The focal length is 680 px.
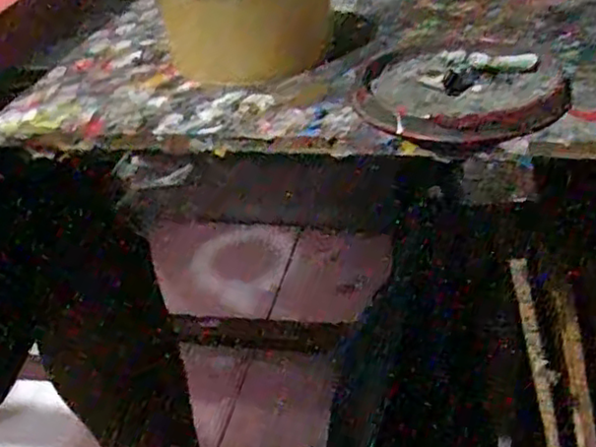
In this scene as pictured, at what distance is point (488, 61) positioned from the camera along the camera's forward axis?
0.335 meters

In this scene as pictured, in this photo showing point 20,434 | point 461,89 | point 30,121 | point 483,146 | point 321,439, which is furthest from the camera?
point 20,434

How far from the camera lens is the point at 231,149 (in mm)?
326

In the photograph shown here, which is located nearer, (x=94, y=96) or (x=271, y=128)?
(x=271, y=128)

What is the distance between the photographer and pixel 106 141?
34.2cm

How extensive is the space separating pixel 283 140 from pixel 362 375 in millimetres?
187

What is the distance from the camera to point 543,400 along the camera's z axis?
1.431 ft

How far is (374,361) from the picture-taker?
42.4 cm

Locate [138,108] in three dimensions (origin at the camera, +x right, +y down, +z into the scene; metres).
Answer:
(-0.081, -0.059, 0.352)

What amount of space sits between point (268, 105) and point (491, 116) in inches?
4.40

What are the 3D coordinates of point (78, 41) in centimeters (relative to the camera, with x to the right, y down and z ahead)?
(-13.7, -11.4, 43.5)

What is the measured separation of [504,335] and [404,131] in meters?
0.176

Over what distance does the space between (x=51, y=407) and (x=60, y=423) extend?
28 millimetres

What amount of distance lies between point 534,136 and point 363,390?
0.707 ft

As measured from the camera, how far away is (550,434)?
44.2 centimetres

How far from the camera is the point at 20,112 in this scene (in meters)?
0.364

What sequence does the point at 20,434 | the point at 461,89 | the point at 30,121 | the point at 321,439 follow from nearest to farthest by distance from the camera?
the point at 461,89 < the point at 30,121 < the point at 321,439 < the point at 20,434

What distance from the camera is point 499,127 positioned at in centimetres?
28.6

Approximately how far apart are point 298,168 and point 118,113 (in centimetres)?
9.9

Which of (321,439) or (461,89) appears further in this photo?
(321,439)

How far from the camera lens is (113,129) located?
0.340m

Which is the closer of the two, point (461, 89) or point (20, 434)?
point (461, 89)

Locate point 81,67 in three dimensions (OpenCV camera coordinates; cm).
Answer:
(-12.8, -9.3, 41.2)
